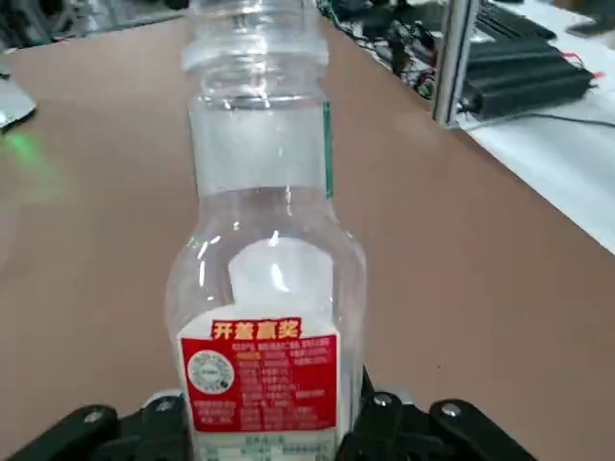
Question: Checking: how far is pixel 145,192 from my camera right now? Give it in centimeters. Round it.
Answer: Depth: 70 cm.

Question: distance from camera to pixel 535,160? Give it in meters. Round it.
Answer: Maybe 0.66 m.

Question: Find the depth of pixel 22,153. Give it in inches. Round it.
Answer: The depth is 33 in.

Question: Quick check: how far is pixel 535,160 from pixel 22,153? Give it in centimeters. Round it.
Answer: About 108 cm.

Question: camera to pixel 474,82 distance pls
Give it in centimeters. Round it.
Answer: The depth is 77 cm.

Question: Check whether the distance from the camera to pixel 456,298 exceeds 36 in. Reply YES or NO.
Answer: NO

